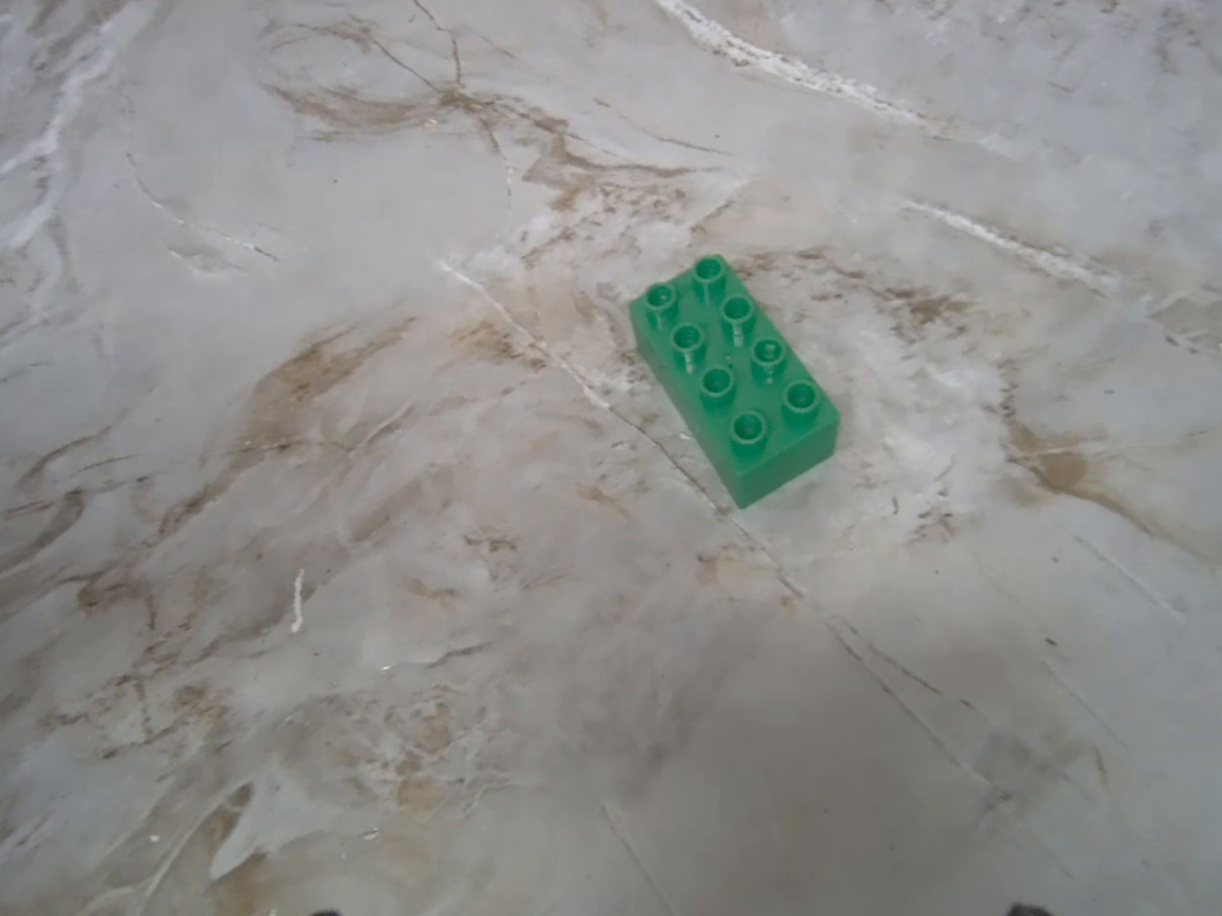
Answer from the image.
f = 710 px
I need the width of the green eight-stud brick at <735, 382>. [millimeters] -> approximately 34 mm
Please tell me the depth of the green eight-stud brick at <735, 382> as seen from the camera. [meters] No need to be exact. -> approximately 0.19 m
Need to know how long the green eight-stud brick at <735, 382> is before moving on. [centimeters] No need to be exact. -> approximately 7 cm
